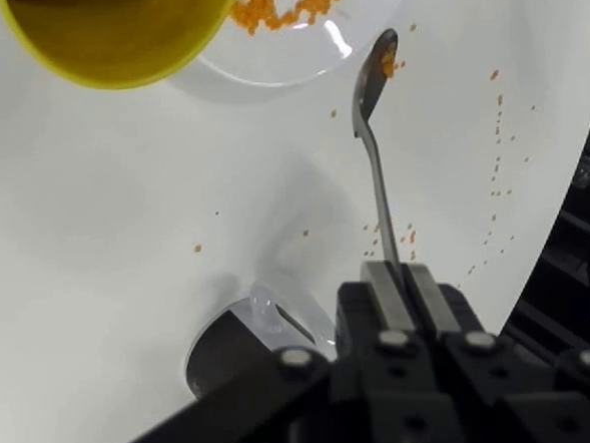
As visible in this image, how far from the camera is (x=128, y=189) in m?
0.355

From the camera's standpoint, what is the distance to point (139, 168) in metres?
0.352

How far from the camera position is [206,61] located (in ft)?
1.079

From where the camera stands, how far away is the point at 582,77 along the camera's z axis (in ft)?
2.043

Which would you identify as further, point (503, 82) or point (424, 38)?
point (503, 82)

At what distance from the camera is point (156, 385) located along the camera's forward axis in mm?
450

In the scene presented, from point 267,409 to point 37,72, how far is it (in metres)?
0.234

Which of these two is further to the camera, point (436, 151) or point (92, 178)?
point (436, 151)

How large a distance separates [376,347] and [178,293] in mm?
309

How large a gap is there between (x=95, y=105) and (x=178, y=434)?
24.7 cm

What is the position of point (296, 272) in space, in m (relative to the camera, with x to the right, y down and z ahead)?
(0.000, 0.036, 0.489)

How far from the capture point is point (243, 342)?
17.15 inches

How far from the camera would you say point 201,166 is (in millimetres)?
379

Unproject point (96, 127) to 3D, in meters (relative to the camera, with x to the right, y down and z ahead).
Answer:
(-0.095, -0.045, 0.324)

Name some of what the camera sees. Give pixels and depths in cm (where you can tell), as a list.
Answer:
- black-and-white mug (227, 351): 43.7 cm
- thin grey metal spoon (369, 90)

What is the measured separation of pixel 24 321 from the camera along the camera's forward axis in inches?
13.88

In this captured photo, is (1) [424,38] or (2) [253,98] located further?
(1) [424,38]

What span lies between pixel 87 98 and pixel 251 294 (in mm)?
176
